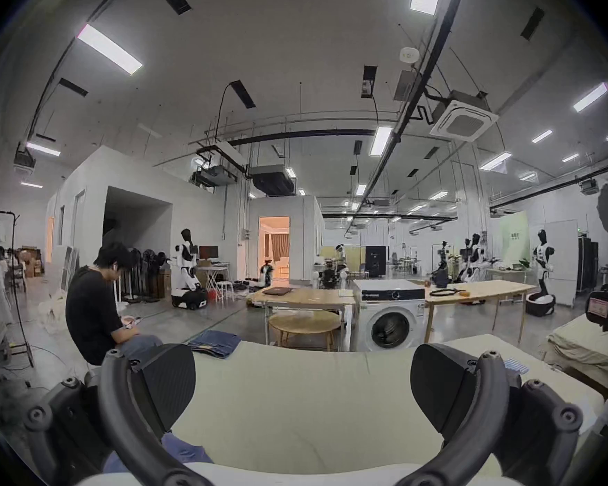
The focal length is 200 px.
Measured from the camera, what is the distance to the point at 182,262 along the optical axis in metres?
3.361

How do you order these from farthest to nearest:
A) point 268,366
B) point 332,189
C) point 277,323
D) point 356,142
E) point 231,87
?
point 332,189, point 356,142, point 231,87, point 277,323, point 268,366

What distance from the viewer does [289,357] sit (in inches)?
37.91

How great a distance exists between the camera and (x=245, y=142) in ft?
13.330

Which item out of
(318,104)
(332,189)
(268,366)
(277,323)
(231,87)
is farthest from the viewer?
(332,189)

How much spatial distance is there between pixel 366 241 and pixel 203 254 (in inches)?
248.07

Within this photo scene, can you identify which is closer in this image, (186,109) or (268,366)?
(268,366)

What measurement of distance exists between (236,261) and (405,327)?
5.534m

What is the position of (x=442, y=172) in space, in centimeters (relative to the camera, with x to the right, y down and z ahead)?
(567.6, -294.6, 649.7)

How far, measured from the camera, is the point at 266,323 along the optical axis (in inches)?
75.32

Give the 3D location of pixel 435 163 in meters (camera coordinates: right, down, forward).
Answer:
(5.897, -3.612, 7.120)

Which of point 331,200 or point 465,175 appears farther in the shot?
point 331,200

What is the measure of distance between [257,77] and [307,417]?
5803 mm

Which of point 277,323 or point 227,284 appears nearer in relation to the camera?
point 277,323

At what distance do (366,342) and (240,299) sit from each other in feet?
11.700

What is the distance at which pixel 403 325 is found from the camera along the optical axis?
1512 millimetres

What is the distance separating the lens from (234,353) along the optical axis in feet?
3.037

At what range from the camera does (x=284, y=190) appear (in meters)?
6.381

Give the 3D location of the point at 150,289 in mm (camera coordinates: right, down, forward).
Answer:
(-3667, 1079, 3700)

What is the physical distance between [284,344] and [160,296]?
3.521 m

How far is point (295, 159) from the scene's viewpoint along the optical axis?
8152 mm

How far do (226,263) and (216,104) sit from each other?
486.0 centimetres

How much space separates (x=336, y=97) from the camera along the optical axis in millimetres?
4478
